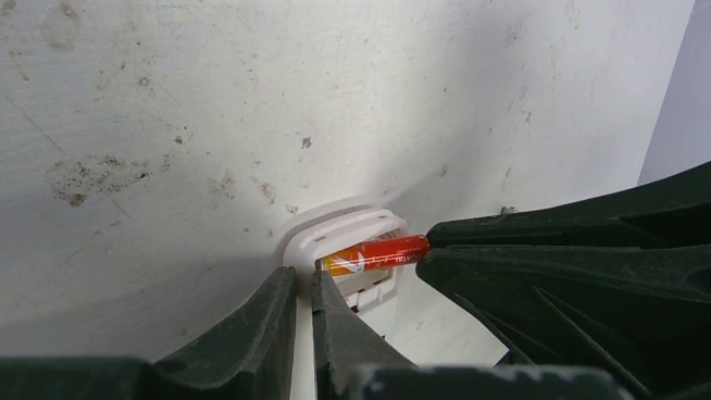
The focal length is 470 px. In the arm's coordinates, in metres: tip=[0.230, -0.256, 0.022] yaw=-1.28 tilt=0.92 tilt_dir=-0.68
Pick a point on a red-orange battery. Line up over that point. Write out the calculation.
Red-orange battery: pixel (372, 255)
Spot straight below the gripper: (275, 262)
Error right in the picture ≈ 0.026 m
Error up in the picture ≈ 0.000 m
Picture right, in the arm's axes = (cos(yaw), sin(yaw)) = (cos(-1.28), sin(-1.28)) = (0.287, -0.958)
Picture up, in the arm's axes = (-sin(yaw), cos(yaw)) = (0.958, 0.287)
Move = error right × picture right + error up × picture up = 0.026 × (0.287, -0.958) + 0.000 × (0.958, 0.287) = (0.007, -0.025) m
New position = tip + move = (0.230, -0.256) + (0.007, -0.025) = (0.237, -0.281) m
Length of the move = √(0.007² + (-0.025)²) = 0.026 m
Lined up already (within 0.02 m)? 0.026 ≥ 0.02, so no
